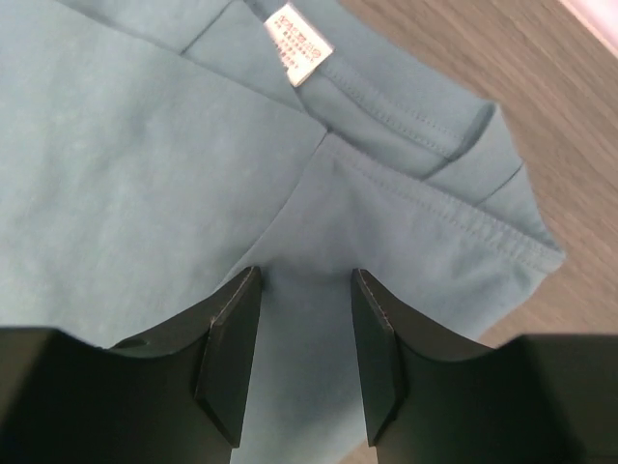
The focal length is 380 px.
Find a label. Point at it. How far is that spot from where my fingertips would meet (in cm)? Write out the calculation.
Where the fingertips would meet: at (303, 277), depth: about 14.9 cm
Label: at (300, 43), depth: about 14.6 cm
Forward = object depth - fingertip depth = 14.6 - 14.9 = -0.3 cm
Right of the fingertips: about -0.1 cm
Down from the fingertips: about -9.1 cm
Distance = sqrt(forward^2 + right^2 + down^2) = sqrt((-0.3)^2 + (-0.1)^2 + (-9.1)^2) = 9.1 cm
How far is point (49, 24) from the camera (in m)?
0.135
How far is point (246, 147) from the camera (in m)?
0.147
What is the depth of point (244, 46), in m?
0.144
